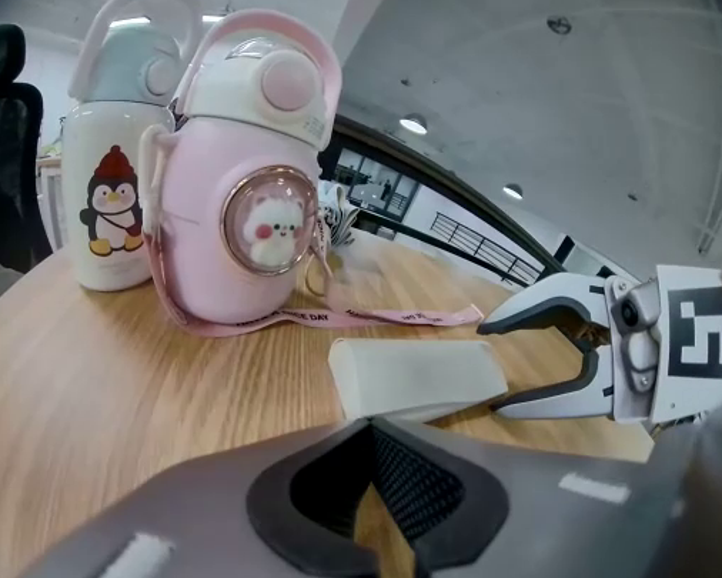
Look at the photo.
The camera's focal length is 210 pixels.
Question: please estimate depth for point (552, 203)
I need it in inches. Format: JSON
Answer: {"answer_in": 153.6}

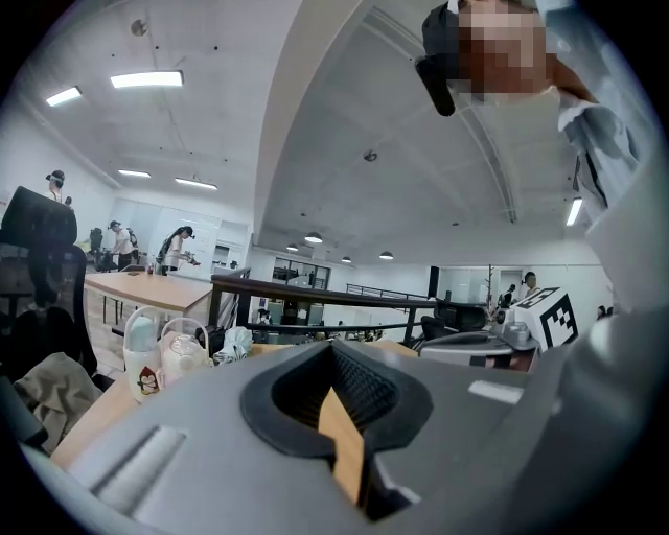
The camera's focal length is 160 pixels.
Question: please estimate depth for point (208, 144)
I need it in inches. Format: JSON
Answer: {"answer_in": 105.4}

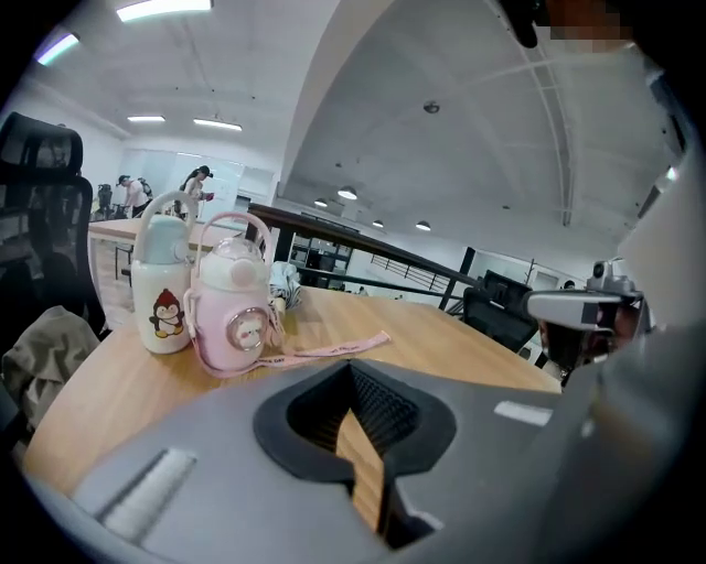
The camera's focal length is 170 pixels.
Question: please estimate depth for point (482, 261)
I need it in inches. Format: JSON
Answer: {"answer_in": 196.7}

